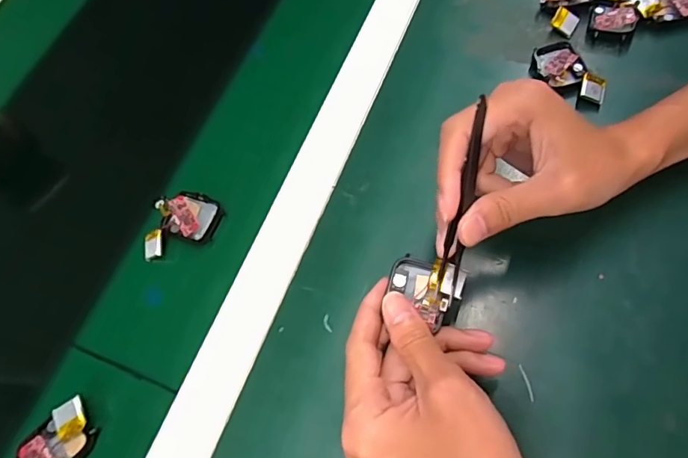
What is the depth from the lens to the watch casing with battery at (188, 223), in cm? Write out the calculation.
Opposite edges: (143, 242), (223, 213)
Physical size across the view: about 6.6 cm
Size in pixels = sqrt((223 - 143)^2 + (242 - 213)^2) = 85 px
Focal length: about 490 px
Depth = focal length * physical size / size in pixels = 490 * 6.6 / 85 = 38.0 cm
